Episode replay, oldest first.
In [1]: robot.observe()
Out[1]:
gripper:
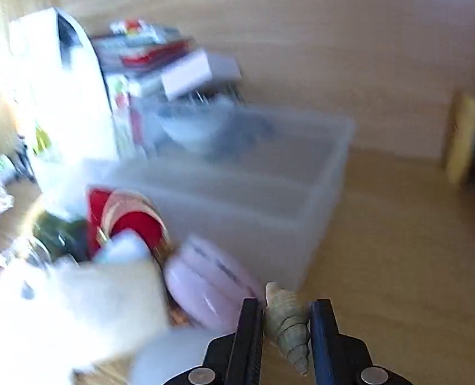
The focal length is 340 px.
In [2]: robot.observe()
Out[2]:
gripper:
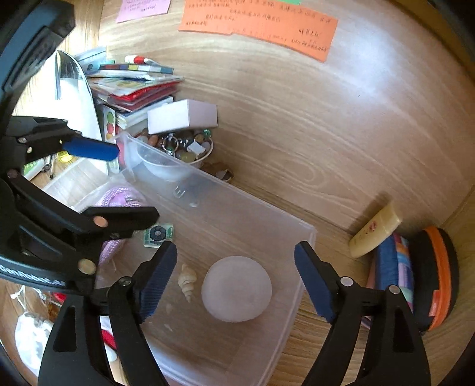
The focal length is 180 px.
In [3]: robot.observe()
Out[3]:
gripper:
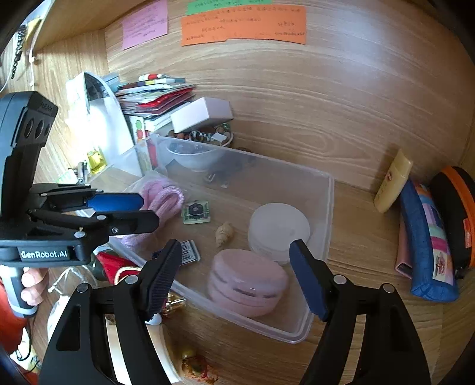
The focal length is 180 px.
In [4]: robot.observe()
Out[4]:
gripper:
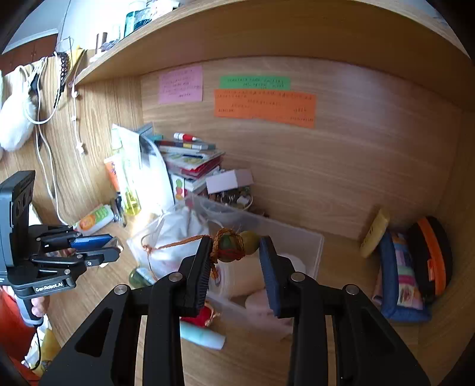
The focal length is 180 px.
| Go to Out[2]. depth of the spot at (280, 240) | 18.6cm |
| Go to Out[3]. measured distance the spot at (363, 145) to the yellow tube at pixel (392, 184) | 7.5cm |
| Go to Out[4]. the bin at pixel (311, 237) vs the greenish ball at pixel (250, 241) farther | the bin |
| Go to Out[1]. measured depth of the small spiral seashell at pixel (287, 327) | 10.7cm |
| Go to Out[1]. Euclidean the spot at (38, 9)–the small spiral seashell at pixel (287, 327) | 63.7cm |
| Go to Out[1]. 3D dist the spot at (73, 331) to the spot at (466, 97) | 37.9cm |
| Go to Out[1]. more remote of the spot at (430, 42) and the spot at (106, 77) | the spot at (106, 77) |
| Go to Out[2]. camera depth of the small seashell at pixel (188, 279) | 16.5cm |
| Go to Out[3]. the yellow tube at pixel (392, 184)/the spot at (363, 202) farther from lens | the spot at (363, 202) |
